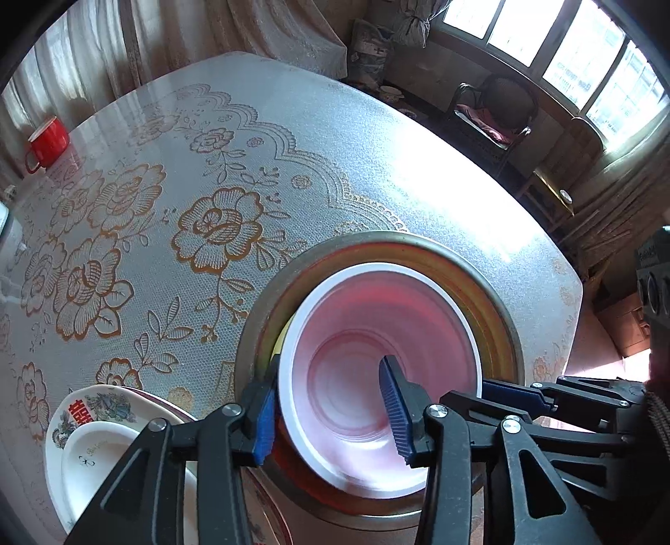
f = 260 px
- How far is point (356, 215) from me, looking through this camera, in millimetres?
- 226 millimetres
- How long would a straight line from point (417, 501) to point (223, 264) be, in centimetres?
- 20.8 centimetres
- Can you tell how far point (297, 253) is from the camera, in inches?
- 8.0 inches
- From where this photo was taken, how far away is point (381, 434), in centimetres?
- 13.9 centimetres
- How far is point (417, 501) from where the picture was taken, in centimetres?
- 9.7 centimetres
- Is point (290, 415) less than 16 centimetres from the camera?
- yep
